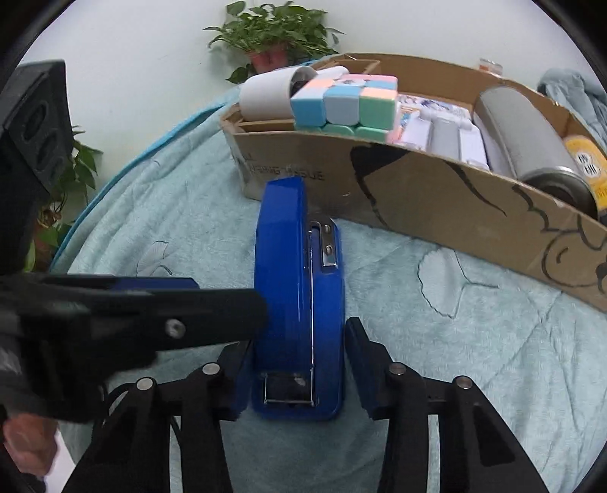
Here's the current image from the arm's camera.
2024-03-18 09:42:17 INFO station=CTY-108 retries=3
<question>Is it the spot at (230, 215) or the spot at (485, 338) that's farther from the camera?</question>
<answer>the spot at (230, 215)</answer>
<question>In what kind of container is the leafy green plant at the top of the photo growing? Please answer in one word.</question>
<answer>Pot</answer>
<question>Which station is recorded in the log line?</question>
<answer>Station CTY-108</answer>
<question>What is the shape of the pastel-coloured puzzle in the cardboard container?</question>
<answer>The pastel-coloured puzzle is a cube.</answer>
<question>Work out which of the spot at (187, 197) and the spot at (327, 385) is closer to the camera.</question>
<answer>the spot at (327, 385)</answer>
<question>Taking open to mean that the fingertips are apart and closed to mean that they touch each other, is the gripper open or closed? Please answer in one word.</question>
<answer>Open</answer>
